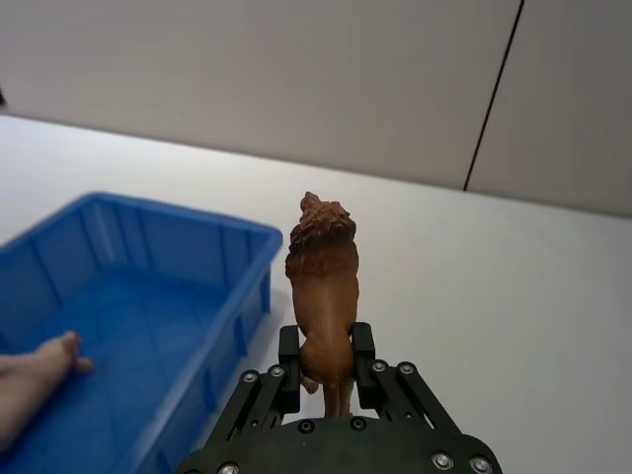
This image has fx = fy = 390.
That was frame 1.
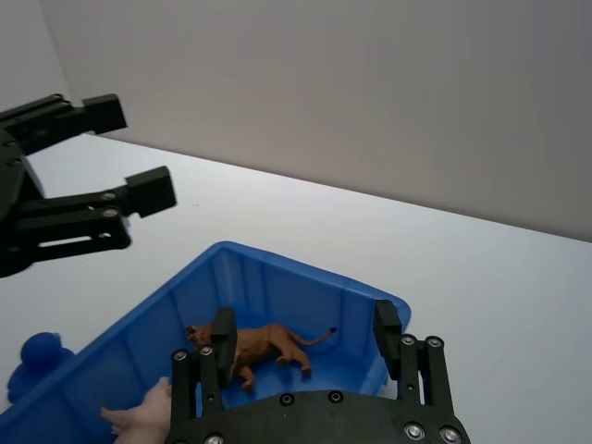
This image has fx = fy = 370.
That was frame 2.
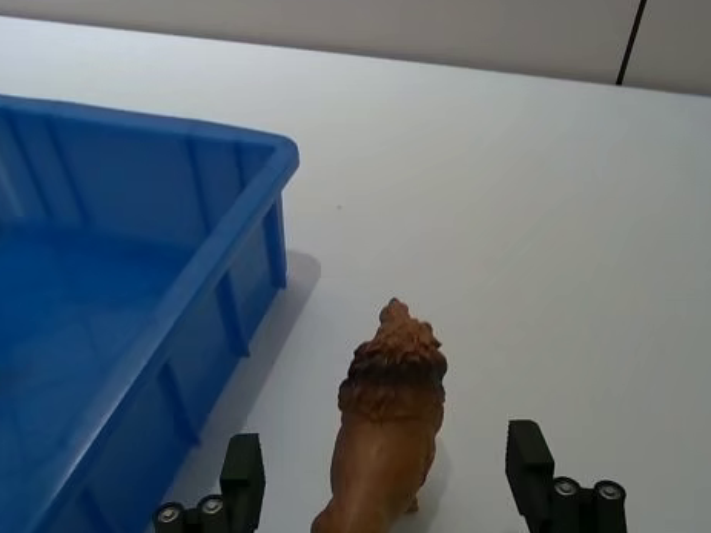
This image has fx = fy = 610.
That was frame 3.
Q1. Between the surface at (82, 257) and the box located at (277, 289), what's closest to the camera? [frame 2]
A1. box located at (277, 289)

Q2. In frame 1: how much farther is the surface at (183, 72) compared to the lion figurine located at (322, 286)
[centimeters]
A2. 37.0

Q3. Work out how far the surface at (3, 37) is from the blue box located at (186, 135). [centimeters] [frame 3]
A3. 37.3

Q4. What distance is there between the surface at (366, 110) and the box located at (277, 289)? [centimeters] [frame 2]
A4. 29.2

